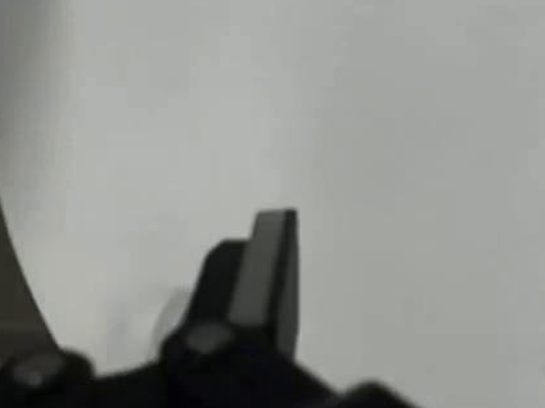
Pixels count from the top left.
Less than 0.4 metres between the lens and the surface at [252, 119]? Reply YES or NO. NO
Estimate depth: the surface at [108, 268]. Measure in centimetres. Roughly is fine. Close to 73 centimetres.
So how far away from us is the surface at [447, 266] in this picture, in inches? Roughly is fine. Roughly 26 inches.
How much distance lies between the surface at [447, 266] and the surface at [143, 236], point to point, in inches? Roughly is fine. Roughly 9 inches.
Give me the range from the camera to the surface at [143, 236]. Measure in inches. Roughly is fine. Around 28 inches.
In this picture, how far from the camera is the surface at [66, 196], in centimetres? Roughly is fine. Around 72 centimetres.
